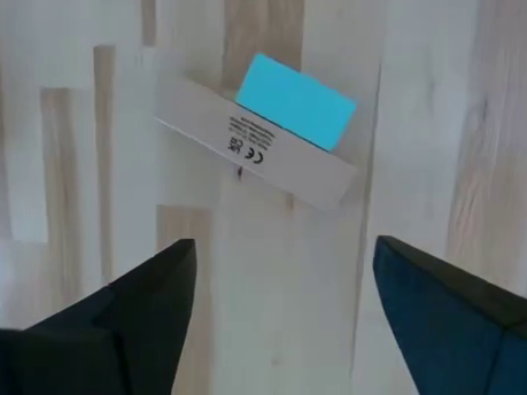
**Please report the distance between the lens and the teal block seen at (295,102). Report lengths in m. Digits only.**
0.204

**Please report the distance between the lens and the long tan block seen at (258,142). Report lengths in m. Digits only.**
0.212

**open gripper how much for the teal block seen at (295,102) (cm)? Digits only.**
3.0

